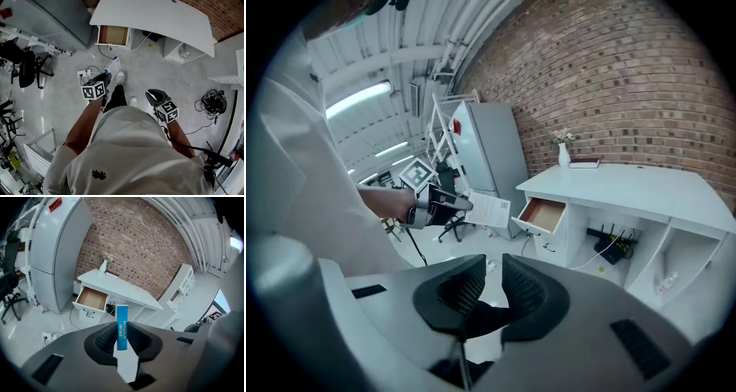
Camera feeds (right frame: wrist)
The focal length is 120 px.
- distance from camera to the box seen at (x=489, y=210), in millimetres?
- Close to 333 mm.
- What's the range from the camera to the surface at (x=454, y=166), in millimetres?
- Depth: 1780 mm.
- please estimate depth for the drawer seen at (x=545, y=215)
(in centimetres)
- It's roughly 85.8 cm from the lens.
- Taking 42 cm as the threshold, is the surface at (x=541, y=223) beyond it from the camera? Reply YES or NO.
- YES.
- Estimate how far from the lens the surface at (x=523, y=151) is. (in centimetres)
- The depth is 146.2 cm.
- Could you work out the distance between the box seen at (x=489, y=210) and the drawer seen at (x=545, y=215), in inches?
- About 27.6 in.
